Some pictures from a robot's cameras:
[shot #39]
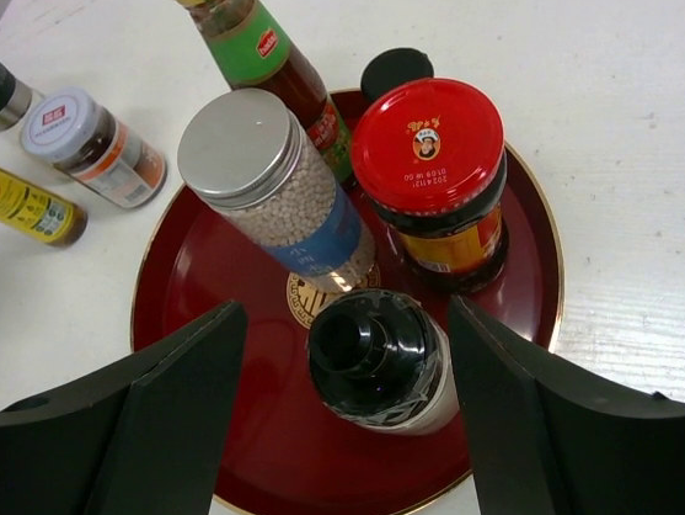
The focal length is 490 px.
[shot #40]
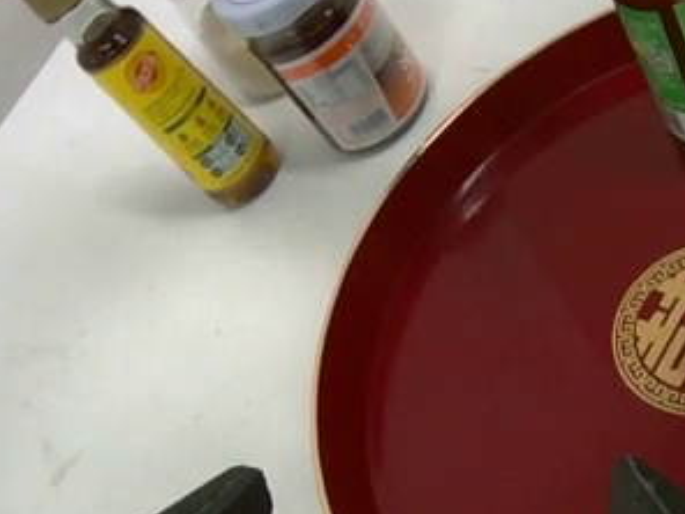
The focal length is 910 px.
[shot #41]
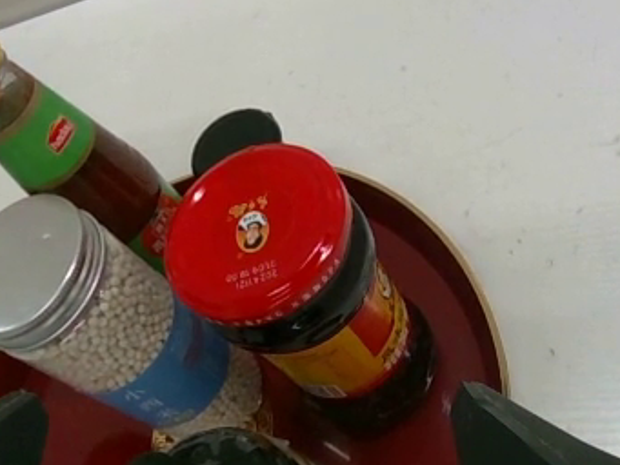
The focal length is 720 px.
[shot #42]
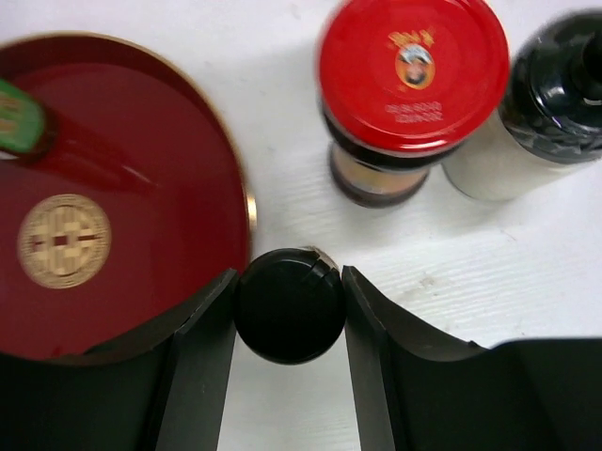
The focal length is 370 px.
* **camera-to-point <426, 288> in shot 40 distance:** 39.0 centimeters
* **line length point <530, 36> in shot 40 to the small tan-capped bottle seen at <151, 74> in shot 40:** 17.9 centimeters
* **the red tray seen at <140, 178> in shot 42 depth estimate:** 27.3 centimeters
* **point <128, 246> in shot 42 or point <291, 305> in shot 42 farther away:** Point <128, 246> in shot 42
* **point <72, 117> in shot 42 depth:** 28.5 centimeters
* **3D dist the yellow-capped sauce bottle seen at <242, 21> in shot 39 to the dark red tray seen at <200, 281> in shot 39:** 21.0 centimeters
